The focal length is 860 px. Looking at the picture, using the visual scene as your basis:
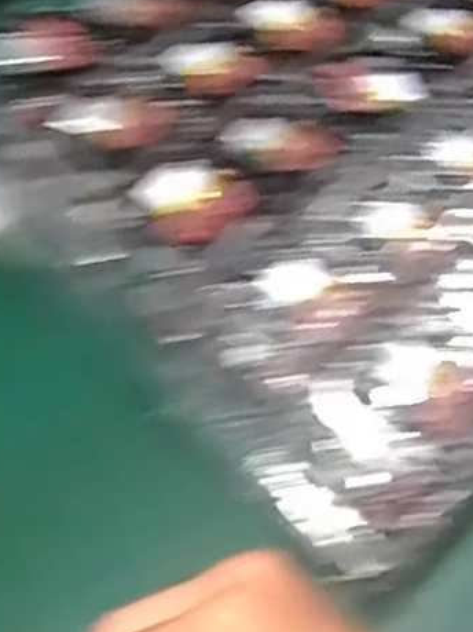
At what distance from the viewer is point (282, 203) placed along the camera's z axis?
34.4 centimetres

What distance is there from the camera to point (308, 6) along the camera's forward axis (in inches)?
15.98

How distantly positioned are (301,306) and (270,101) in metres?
0.099

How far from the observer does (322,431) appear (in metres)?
0.320

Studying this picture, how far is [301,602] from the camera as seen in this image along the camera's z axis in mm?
295

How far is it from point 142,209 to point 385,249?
0.097 meters

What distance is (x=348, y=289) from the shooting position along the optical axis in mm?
333

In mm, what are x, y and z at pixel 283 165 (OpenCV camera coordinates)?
(19, -62, 349)

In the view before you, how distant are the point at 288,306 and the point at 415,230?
0.207 feet

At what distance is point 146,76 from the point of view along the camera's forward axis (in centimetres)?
37.4

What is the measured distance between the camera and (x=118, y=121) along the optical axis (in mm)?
360

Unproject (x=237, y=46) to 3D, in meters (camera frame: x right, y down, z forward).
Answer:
(0.000, -0.124, 0.389)

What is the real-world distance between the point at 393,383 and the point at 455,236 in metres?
0.073

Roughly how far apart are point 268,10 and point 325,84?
58mm

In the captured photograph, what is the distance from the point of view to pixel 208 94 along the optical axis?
1.219 feet

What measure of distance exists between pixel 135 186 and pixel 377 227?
0.097m

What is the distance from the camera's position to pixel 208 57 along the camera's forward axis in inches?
15.08

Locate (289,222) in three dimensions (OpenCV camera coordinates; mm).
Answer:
(21, -38, 342)
